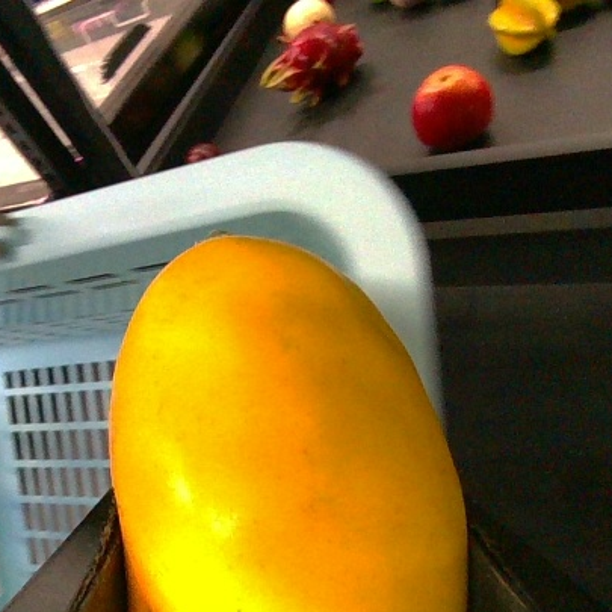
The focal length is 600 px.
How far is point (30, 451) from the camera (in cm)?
44.4
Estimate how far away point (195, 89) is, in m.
1.045
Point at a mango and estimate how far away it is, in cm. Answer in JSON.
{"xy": [286, 482], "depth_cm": 7.0}
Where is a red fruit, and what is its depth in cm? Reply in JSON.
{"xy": [454, 98], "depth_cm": 69.1}
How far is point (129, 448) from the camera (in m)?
0.079
